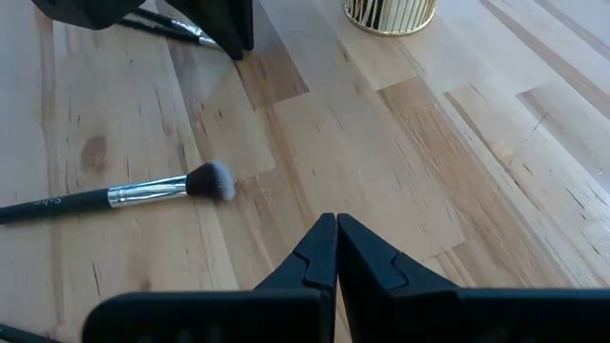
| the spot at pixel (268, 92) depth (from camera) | 22.4 centimetres |
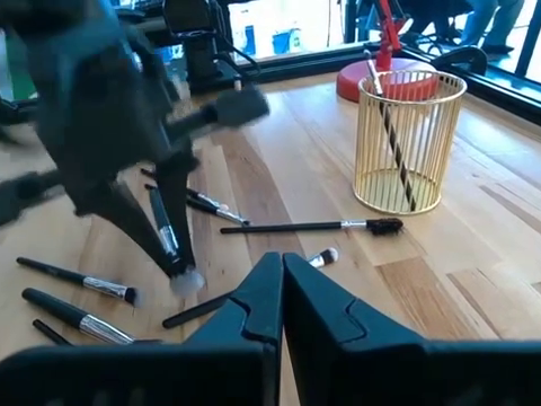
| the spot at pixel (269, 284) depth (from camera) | 8.1 centimetres |
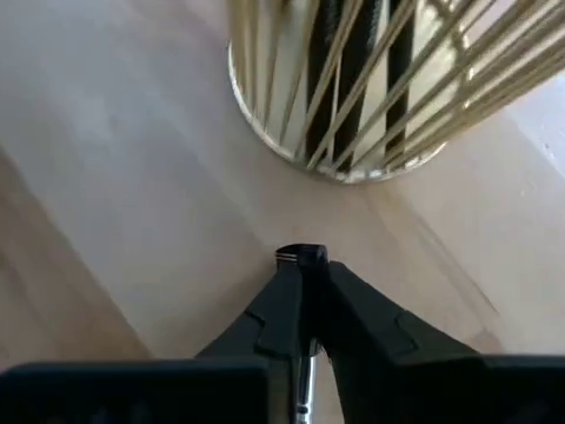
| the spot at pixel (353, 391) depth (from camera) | 7.6 centimetres |
